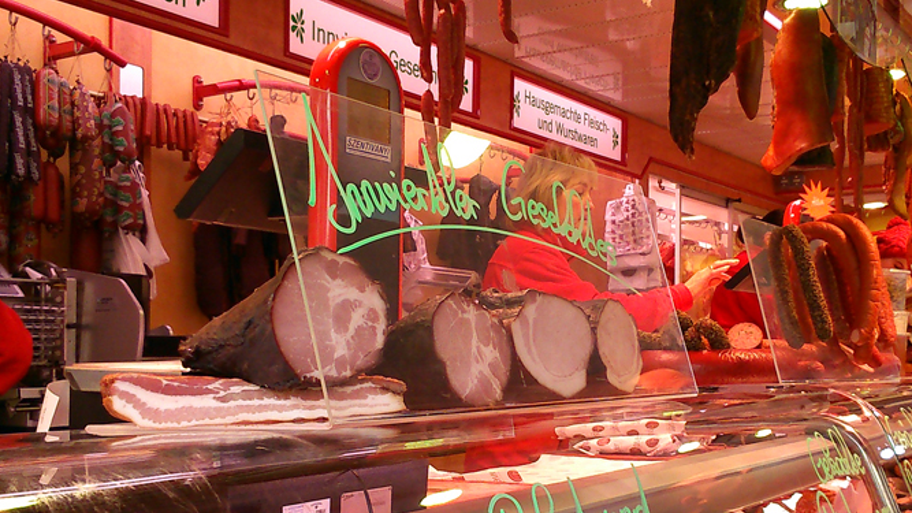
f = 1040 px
From the lens, the hanging smoked ham at (799, 92) is about 8 ft away.
From where the picture was taken, the smoked ham loaf at (290, 323) is about 4 ft away.
